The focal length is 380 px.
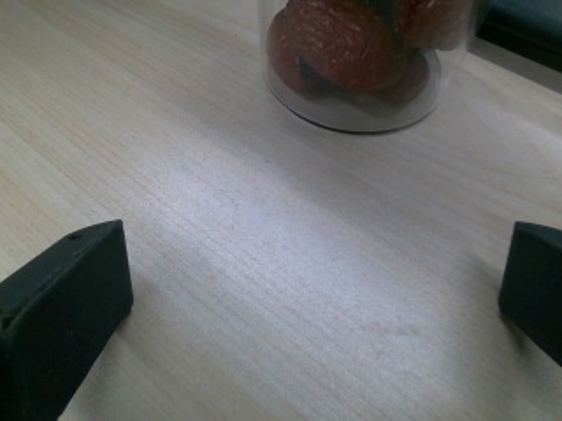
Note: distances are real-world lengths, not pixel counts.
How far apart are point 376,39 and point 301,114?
1.37 inches

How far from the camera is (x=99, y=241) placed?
0.237ft

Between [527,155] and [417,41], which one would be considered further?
[527,155]

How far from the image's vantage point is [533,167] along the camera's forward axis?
115 millimetres

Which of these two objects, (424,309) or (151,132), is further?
(151,132)

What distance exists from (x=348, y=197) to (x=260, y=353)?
0.049m

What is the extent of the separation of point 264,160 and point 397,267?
1.94 inches

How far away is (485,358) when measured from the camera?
0.090 metres

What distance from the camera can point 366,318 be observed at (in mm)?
95

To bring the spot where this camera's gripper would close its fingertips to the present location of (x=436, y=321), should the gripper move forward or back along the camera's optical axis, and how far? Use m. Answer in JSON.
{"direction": "back", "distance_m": 0.018}

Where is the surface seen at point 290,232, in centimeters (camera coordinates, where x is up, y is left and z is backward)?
(-0.6, -0.3, -10.5)

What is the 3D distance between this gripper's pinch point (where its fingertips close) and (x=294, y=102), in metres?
0.041

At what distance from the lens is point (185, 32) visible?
14.2 cm

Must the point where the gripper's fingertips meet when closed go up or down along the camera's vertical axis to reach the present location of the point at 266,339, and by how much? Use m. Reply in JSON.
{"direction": "down", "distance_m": 0.025}

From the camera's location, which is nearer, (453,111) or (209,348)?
(209,348)

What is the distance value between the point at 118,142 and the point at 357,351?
0.305ft

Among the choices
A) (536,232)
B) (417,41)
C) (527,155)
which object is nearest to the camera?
(536,232)

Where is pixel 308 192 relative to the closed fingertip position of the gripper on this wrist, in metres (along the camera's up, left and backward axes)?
(0.012, 0.001, 0.001)

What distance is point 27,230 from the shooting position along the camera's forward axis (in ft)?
0.348

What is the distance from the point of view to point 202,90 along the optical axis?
12.9cm

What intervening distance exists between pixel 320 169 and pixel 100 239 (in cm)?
6.5

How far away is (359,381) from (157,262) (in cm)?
5.9

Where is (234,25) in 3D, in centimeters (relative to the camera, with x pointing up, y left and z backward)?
(7.0, 1.8, -14.4)

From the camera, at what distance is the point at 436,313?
0.095 m

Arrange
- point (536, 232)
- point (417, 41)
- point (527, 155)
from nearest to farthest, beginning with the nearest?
point (536, 232) < point (417, 41) < point (527, 155)

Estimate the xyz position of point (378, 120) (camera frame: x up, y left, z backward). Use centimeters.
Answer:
(2.7, -3.0, -11.5)

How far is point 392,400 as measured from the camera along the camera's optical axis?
8.6 cm
